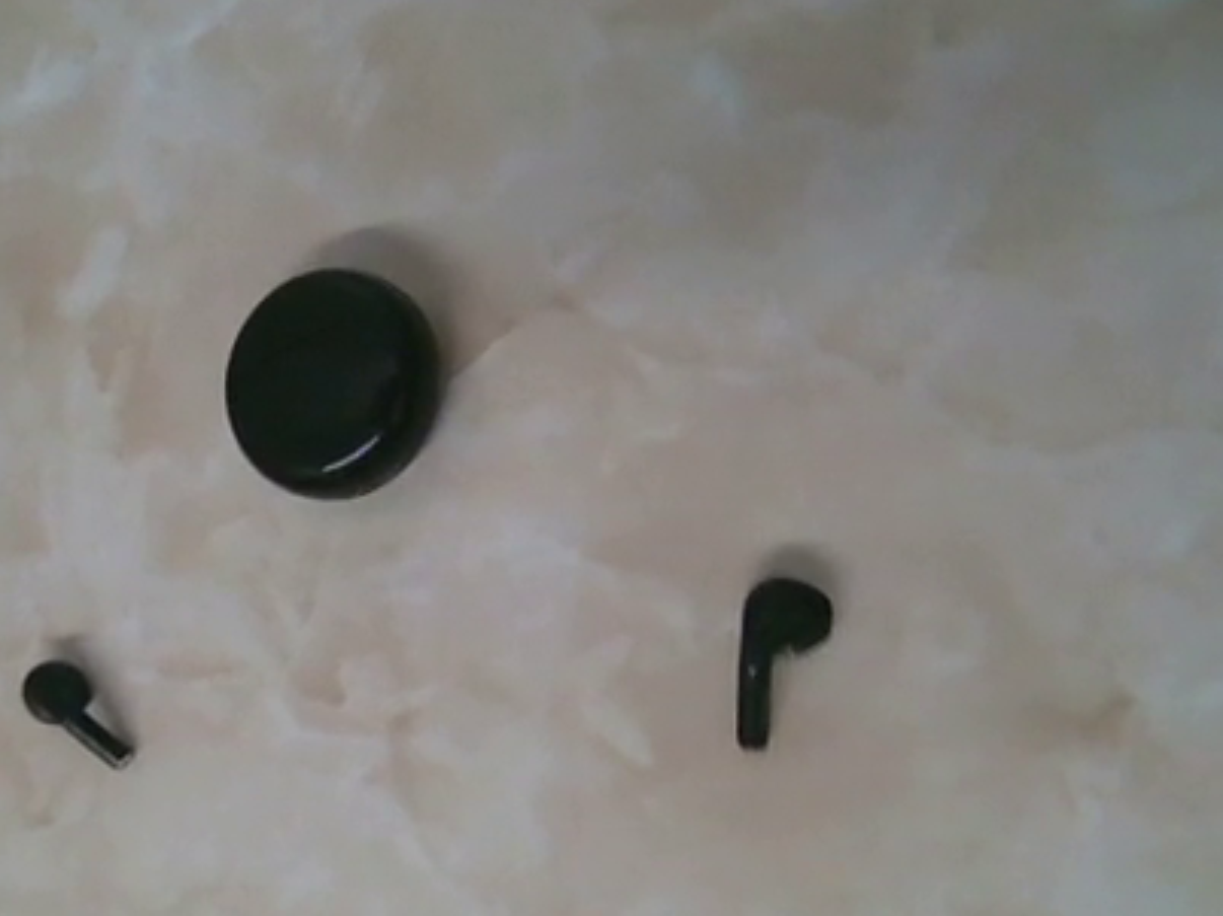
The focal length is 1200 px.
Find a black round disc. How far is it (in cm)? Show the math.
Pixel: (333, 363)
Edge pixels: (283, 484), (384, 283)
Apparent size = √((384 − 283)² + (484 − 283)²) = 225 px
Physical size ≈ 4.7 cm
Depth = focal length × physical size ÷ apparent size = 1200 × 4.7 ÷ 225 = 25.1 cm
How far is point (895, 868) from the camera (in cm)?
21.5
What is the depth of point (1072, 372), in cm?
21.1
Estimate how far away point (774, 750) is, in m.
0.225
